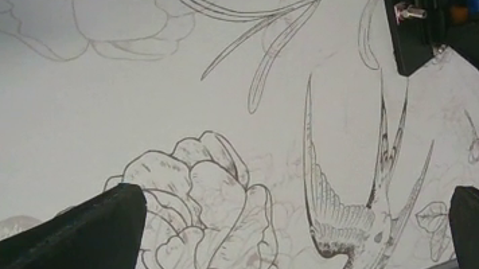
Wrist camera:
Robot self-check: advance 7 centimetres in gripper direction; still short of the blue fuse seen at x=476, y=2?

Yep.

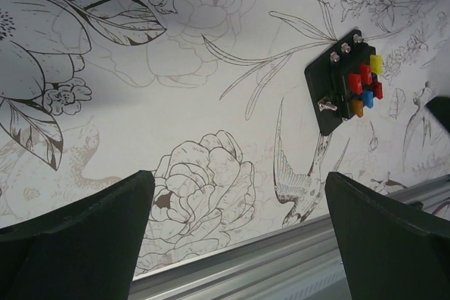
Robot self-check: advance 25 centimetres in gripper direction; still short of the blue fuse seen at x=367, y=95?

Nope.

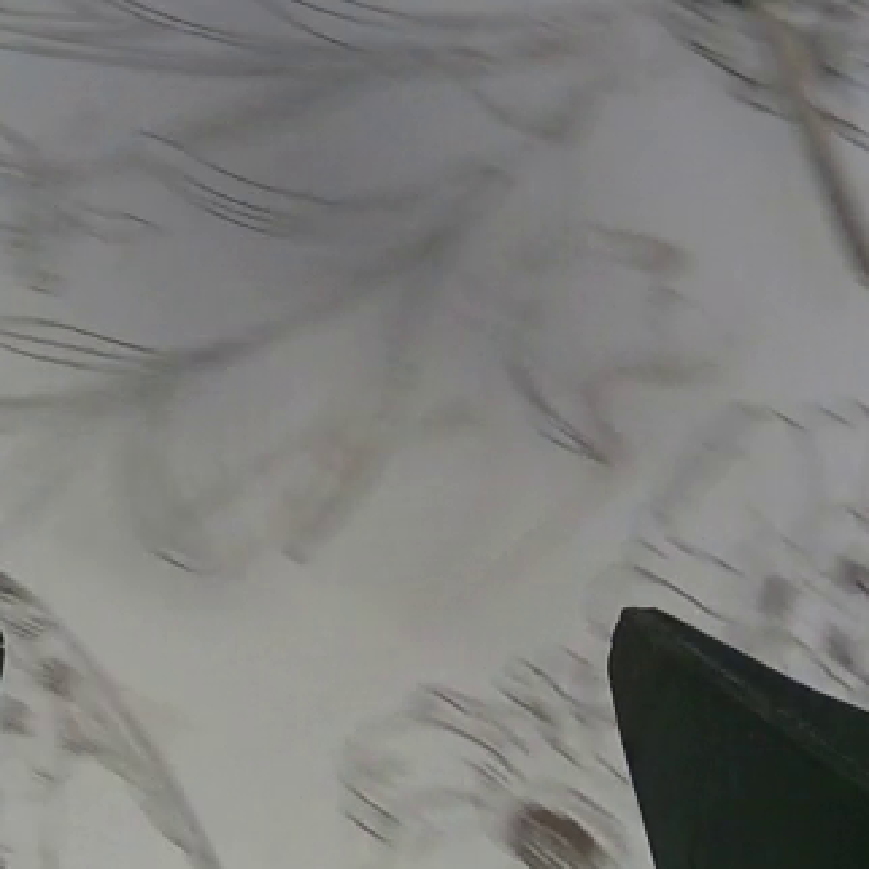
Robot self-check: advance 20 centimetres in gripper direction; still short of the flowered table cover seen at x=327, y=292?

Nope.

